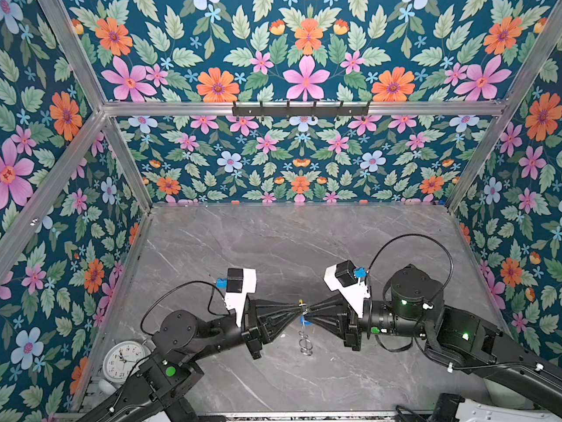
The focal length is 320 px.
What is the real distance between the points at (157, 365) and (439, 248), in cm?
47.0
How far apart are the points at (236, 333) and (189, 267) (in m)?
0.580
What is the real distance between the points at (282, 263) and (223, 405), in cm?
45.1
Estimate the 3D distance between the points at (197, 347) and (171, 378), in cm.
7.4
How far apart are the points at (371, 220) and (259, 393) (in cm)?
71.1
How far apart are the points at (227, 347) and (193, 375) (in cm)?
6.7
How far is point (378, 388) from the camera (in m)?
0.823
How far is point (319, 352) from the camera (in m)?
0.878
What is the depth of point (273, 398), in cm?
81.0
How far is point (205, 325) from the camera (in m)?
0.520
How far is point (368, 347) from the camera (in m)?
0.896
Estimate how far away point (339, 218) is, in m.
1.206
